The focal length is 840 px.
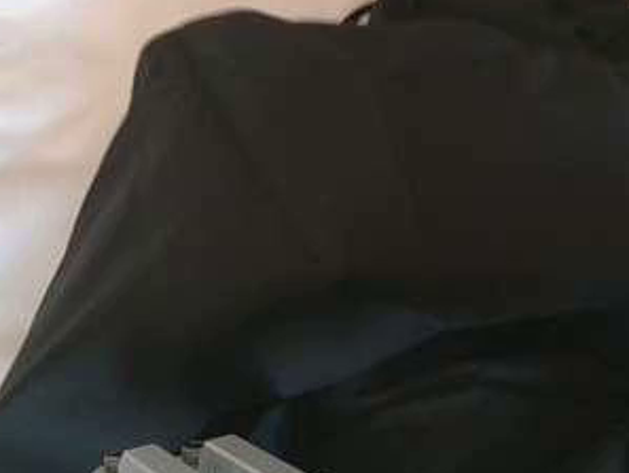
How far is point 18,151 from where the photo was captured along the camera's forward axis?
33.6cm

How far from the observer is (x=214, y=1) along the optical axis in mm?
366

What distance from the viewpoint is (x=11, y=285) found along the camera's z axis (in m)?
0.302

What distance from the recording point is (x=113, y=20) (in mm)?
368

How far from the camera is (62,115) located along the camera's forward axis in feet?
1.127
